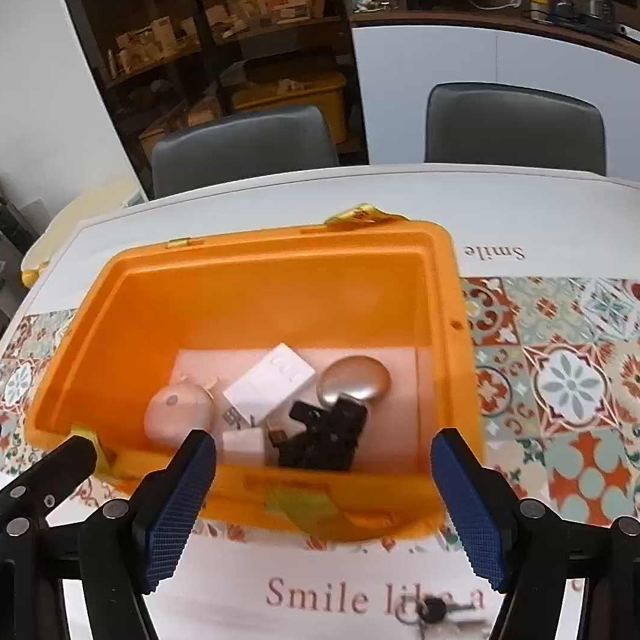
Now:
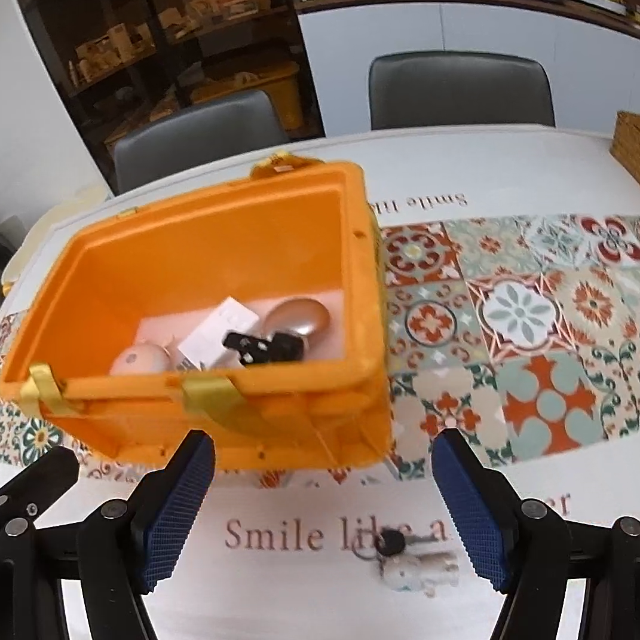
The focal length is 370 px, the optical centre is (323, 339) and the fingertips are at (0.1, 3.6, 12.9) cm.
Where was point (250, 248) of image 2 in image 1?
[314, 299]
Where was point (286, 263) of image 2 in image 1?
[349, 317]
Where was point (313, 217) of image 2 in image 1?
[389, 276]
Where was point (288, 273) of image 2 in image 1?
[350, 327]
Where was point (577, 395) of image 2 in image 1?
[615, 474]
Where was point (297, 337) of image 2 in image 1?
[361, 405]
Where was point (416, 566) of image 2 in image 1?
[456, 634]
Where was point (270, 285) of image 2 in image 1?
[327, 336]
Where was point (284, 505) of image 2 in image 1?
[330, 567]
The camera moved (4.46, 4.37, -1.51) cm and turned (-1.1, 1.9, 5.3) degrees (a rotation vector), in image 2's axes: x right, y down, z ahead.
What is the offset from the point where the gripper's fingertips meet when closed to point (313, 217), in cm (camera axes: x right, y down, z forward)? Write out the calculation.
In image 1: (389, 276)
Lens distortion: small
Without the rotation = (389, 276) rotated by (1.1, -1.9, -5.3) degrees = (370, 264)
Shift in x = 370 - 313 = 57 px
Pixels from centre = 370 - 323 = 47 px
Depth = (focal length × move right - pixels from centre × move ahead) / shift = (370 × 4.46 - 47 × (-1.51)) / 57 = (1650.2 - (-70.97)) / 57 = 1721.17 / 57 = 30.2 cm
Right of the camera ≈ -0.8 cm
Down from the camera ≈ -10.4 cm
Offset = (right, down, depth) - fingertips = (-0.8, -10.4, 30.2) - (0.1, 3.6, 12.9) = (-0.9, -14.0, 17.3) cm
Is that point where the fingertips would close? no
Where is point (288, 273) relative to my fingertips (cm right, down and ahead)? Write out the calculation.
In image 1: (350, 327)
Lens distortion: small
Without the rotation = (350, 327) rotated by (1.1, -1.9, -5.3) degrees = (336, 318)
Shift in x = 336 - 288 = 48 px
Pixels from centre = 336 - 323 = 13 px
Depth = (focal length × move right - pixels from centre × move ahead) / shift = (370 × 4.46 - 13 × (-1.51)) / 48 = (1650.2 - (-19.63)) / 48 = 1669.83 / 48 = 34.8 cm
Right of the camera = (x - centre x) × depth / focal length = (288 - 323) × 34.8 / 370 = -3.3 cm
Down from the camera = (y - centre y) × depth / focal length = (273 - 339) × 34.8 / 370 = -6.2 cm
Offset = (right, down, depth) - fingertips = (-3.3, -6.2, 34.8) - (0.1, 3.6, 12.9) = (-3.4, -9.8, 21.9) cm
Is that point where the fingertips would close? no
